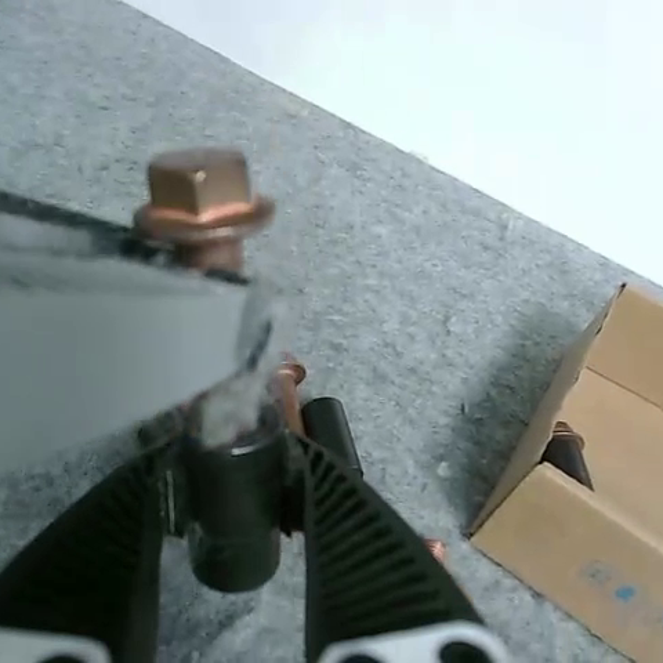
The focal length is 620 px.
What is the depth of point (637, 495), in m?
0.27
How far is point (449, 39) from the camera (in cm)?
41.7
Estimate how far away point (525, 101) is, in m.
0.41
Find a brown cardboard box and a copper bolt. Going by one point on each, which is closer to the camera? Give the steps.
Brown cardboard box: at (607, 553), depth ~ 19.8 cm
Copper bolt: at (202, 210), depth ~ 8.8 cm
Depths: 8.8 < 19.8
Closer to the camera: copper bolt
